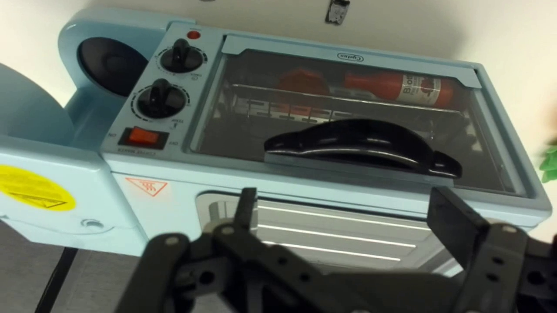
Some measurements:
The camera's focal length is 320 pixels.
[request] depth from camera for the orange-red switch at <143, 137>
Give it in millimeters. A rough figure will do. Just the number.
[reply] 230
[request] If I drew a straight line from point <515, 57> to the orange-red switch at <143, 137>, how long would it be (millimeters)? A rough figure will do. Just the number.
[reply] 377
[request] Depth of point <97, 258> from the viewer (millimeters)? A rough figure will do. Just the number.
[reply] 1191
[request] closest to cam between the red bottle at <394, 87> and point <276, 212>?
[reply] point <276, 212>
